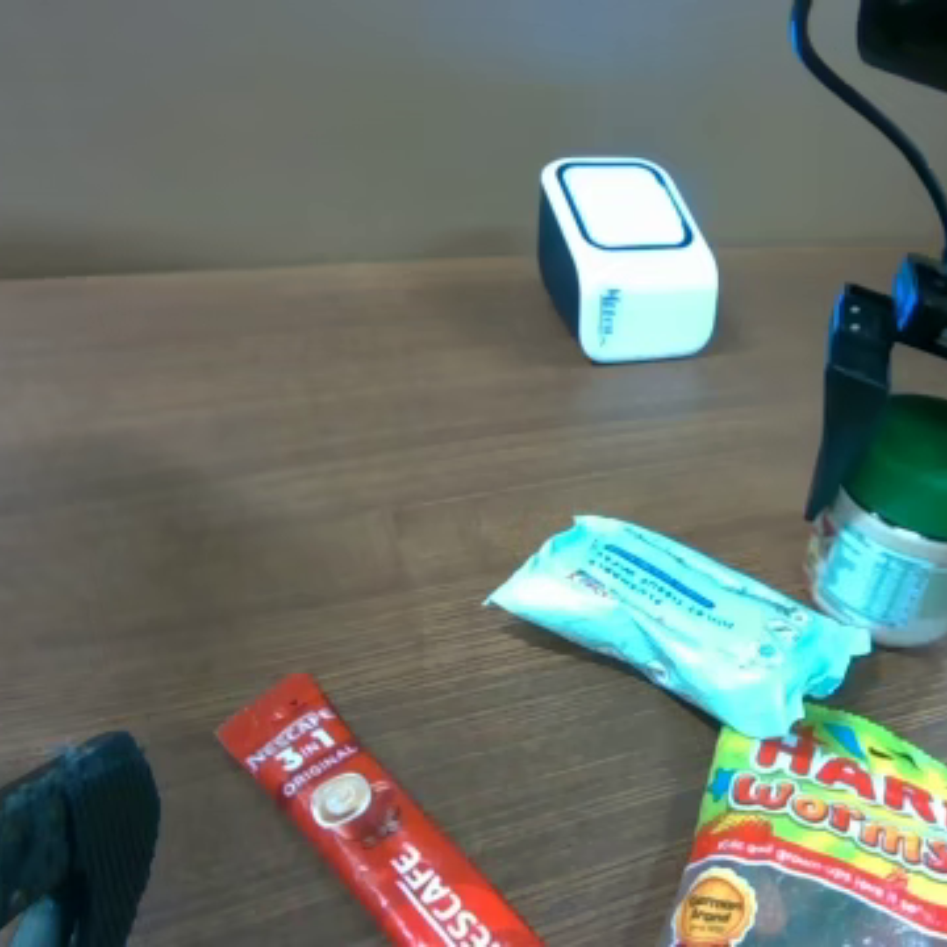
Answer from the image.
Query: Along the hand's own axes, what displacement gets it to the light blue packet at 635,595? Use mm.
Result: Measured from the fingertips in the gripper's frame, the light blue packet at 635,595 lies 16 mm to the right, 111 mm down and 199 mm forward.
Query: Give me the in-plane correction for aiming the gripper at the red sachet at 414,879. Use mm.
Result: Shift it 50 mm to the left and 137 mm down.
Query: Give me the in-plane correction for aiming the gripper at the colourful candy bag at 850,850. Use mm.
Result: Shift it 74 mm to the right and 130 mm down.
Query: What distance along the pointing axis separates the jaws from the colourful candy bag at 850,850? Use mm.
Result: About 100 mm.
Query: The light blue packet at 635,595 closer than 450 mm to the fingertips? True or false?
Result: true
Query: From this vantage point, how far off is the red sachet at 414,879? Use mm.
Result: Close to 241 mm.
